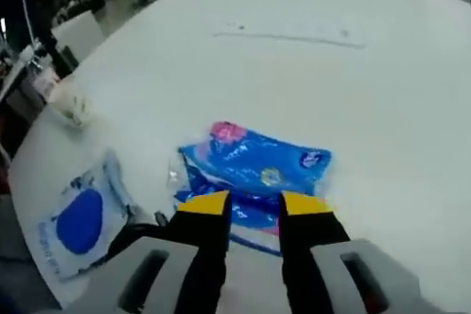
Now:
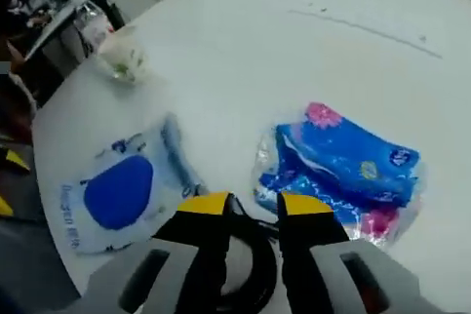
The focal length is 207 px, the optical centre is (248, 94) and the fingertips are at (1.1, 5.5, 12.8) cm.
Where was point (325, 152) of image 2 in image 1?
[226, 166]
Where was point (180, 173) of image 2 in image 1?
[117, 199]
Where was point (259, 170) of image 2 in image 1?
[174, 188]
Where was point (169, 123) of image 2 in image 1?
[108, 158]
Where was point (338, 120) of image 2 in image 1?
[243, 134]
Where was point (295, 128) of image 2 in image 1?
[201, 147]
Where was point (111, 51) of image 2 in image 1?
[58, 99]
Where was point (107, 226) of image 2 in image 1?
[77, 252]
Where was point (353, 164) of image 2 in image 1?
[255, 173]
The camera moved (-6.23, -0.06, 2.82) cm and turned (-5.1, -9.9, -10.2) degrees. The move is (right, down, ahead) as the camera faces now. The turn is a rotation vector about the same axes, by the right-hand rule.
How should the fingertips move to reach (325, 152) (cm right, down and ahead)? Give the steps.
Same point in image 1: (226, 166)
Lens distortion: too large to triangulate
Depth by eye: about 16.0 cm
Right of the camera: about 6.4 cm
Down from the camera: about 4.8 cm
Offset = (right, down, depth) - fingertips = (6.4, 4.8, 16.0) - (1.1, 5.5, 12.8) = (5.3, -0.7, 3.2) cm
Is that point where the fingertips would close? no
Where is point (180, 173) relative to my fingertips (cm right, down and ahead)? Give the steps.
Same point in image 1: (117, 199)
Lens distortion: too large to triangulate
Depth by eye: about 16.8 cm
Right of the camera: about -6.1 cm
Down from the camera: about 7.1 cm
Offset = (right, down, depth) - fingertips = (-6.1, 7.1, 16.8) - (1.1, 5.5, 12.8) = (-7.2, 1.6, 4.0) cm
Is that point where the fingertips would close? no
